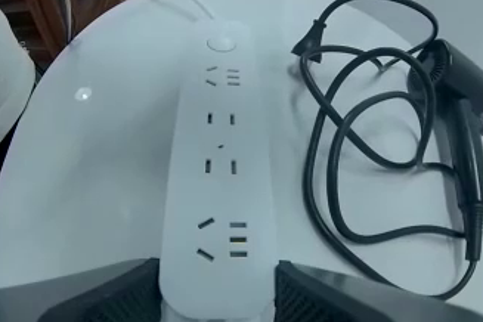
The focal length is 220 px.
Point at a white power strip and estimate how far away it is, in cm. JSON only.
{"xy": [216, 149], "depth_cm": 10.7}
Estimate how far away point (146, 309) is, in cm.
7.9
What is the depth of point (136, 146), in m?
0.15
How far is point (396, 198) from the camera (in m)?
0.14
